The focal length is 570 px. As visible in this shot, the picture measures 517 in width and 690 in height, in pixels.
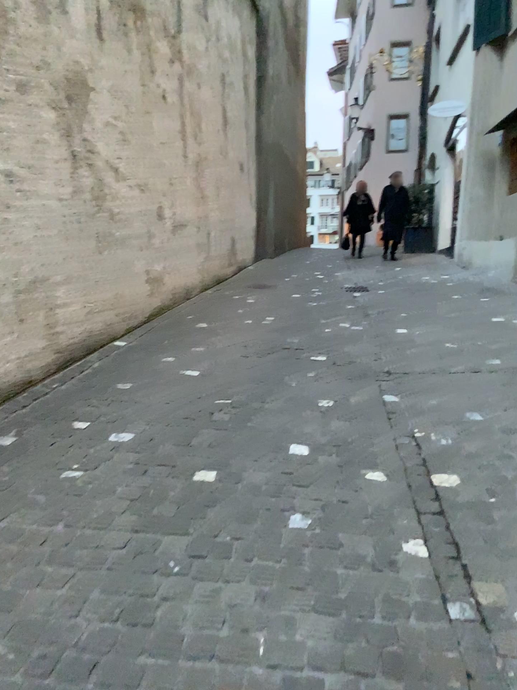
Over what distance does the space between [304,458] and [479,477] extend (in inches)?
30.4

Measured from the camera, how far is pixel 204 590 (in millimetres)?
1760

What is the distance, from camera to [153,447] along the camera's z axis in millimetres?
2746

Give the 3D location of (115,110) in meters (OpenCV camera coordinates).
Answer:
(-1.12, -1.84, 4.45)

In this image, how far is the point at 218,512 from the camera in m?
2.20

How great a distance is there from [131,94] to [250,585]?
421 centimetres

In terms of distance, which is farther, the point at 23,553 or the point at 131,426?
the point at 131,426

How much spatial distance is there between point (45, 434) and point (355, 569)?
172 centimetres

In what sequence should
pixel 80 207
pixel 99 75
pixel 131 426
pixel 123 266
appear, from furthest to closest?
pixel 123 266
pixel 99 75
pixel 80 207
pixel 131 426

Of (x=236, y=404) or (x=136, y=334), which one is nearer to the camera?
(x=236, y=404)

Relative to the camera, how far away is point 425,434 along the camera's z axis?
2.97 metres

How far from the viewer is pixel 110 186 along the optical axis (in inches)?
172

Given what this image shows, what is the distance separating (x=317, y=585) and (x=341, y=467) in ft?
2.82

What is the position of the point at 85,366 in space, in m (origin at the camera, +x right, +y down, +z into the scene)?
(-1.19, 0.15, 3.95)

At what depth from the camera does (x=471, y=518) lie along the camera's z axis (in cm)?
220

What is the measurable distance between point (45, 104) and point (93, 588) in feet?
9.51

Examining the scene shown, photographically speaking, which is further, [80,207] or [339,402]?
[80,207]

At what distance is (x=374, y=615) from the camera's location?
5.50ft

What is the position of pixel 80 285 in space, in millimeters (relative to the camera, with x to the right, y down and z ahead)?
(-1236, -409, 3958)

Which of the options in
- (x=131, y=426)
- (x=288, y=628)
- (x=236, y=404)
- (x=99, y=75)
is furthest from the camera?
(x=99, y=75)

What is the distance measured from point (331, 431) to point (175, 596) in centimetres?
144

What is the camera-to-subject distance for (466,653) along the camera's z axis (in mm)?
1554

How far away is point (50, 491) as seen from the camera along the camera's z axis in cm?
232
